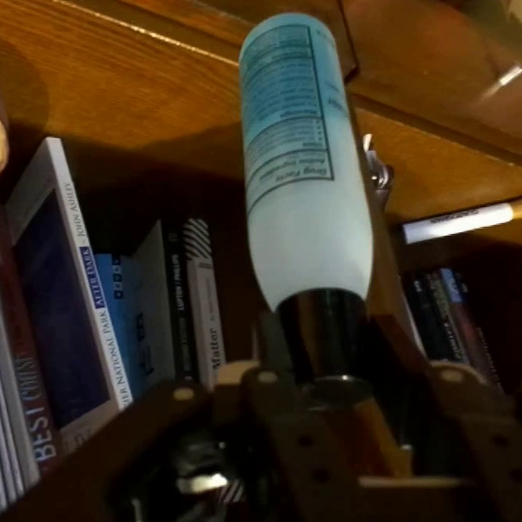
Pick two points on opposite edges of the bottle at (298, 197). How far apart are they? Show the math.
Physical span ≈ 3.7 cm
Edge pixels: (246, 201), (365, 192)
Span in pixels = √((365 - 246)² + (201 - 192)²) = 119 px
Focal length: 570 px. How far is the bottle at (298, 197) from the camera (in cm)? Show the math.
Depth = focal length · physical span / span in pixels = 570 · 3.7 / 119 = 17.7 cm
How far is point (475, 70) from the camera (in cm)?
45.0
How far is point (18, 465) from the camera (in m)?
0.355
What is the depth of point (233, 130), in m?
0.380
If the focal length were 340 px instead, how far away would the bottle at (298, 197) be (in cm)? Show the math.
Depth = focal length · physical span / span in pixels = 340 · 3.7 / 119 = 10.6 cm
